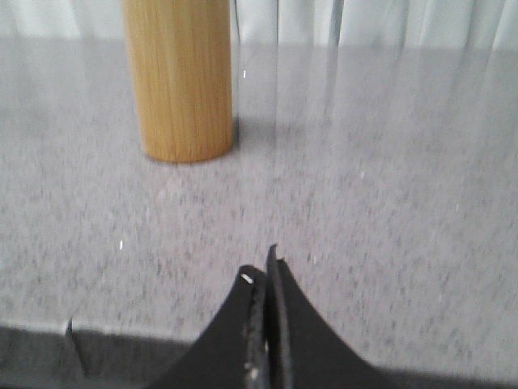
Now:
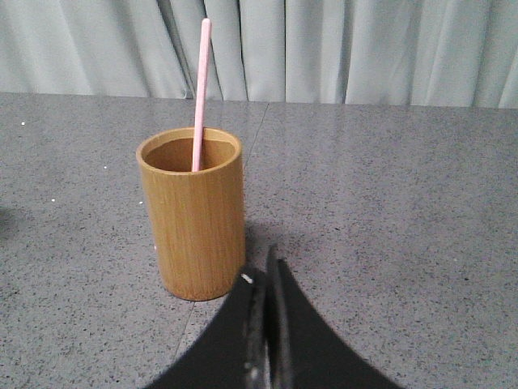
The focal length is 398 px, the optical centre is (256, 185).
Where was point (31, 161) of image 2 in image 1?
[11, 77]
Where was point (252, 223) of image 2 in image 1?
[241, 116]
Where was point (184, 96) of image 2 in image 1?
hidden
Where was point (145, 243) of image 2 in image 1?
[126, 126]
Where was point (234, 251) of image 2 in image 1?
[220, 107]
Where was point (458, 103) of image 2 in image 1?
[452, 43]
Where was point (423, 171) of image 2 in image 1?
[418, 85]
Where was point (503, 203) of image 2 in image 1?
[500, 103]
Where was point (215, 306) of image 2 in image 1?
[199, 168]
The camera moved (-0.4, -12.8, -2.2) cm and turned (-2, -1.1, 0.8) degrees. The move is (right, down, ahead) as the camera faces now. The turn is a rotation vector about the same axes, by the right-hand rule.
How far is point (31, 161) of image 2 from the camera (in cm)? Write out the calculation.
Same point in image 1: (11, 77)
Lens distortion: small
Without the rotation = (11, 77) rotated by (2, 1.1, -0.8) degrees = (17, 67)
Disparity in y = 67 - 161 = -94 px
Pixels from centre = 67 - 185 = -118 px
Depth = (focal length · move down - pixels from centre · move ahead) / disparity = (398 · (-12.8) - (-118) · (-2.2)) / (-94) = (-5094.4 - 259.6) / (-94) = -5354 / (-94) = 57.0 cm
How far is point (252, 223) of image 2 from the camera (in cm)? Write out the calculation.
Same point in image 1: (241, 116)
Lens distortion: small
Without the rotation = (241, 116) rotated by (2, 1.1, -0.8) degrees = (248, 102)
Disparity in y = 102 - 223 = -121 px
Pixels from centre = 102 - 185 = -83 px
Depth = (focal length · move down - pixels from centre · move ahead) / disparity = (398 · (-12.8) - (-83) · (-2.2)) / (-121) = (-5094.4 - 182.6) / (-121) = -5277 / (-121) = 43.6 cm
